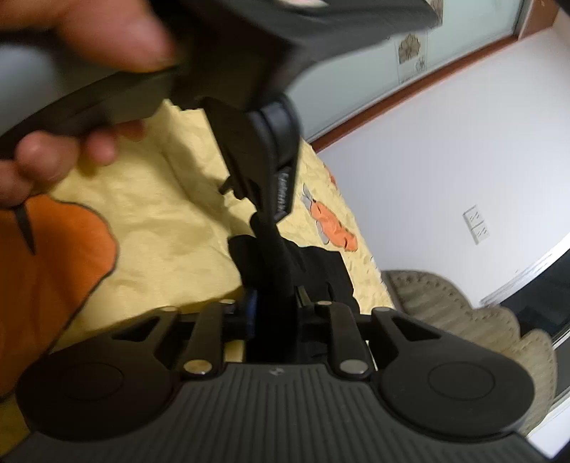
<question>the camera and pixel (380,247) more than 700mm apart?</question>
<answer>yes</answer>
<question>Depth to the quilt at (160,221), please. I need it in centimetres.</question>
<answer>That's 12.7cm.</answer>
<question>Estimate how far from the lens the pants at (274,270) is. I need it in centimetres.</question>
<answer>Estimated at 13.7cm.</answer>
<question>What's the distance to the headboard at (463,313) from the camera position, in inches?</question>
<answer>Maybe 39.6in.</answer>
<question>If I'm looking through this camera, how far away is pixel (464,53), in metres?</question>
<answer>Somewhere near 1.077m.</answer>
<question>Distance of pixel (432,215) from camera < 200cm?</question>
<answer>yes</answer>
